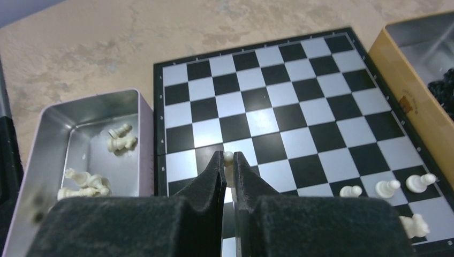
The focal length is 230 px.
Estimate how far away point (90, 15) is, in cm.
41.4
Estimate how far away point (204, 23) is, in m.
0.375
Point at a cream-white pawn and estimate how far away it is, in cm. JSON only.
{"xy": [125, 142], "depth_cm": 27.3}
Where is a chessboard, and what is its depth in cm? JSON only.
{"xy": [286, 100], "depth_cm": 27.2}
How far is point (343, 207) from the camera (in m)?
0.033
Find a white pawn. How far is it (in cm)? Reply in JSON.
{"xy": [416, 182], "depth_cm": 21.0}
